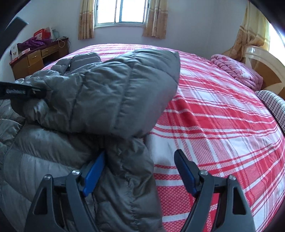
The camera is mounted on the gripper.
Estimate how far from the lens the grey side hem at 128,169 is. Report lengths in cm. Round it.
10 centimetres
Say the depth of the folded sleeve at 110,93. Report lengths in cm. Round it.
11 centimetres
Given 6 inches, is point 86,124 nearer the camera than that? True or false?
true
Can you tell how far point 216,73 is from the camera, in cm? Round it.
49 centimetres
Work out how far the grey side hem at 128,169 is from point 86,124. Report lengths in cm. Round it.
6 centimetres
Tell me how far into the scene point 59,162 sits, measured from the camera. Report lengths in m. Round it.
0.09 metres
